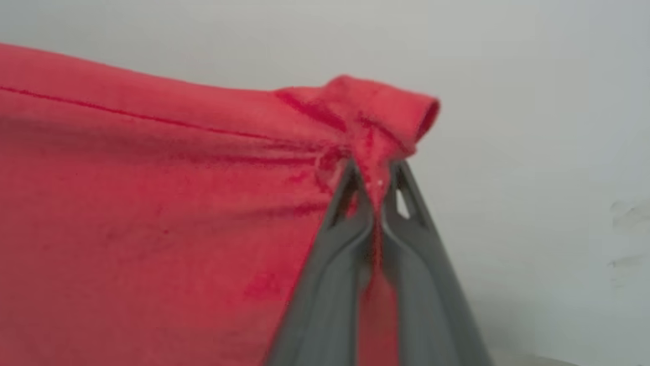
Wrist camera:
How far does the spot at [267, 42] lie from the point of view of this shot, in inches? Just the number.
15
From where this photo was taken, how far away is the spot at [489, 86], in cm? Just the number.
38
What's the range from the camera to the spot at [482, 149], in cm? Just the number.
43
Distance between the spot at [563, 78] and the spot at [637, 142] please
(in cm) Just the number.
12
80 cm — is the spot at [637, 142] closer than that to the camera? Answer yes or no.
yes
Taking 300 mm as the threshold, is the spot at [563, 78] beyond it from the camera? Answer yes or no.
yes
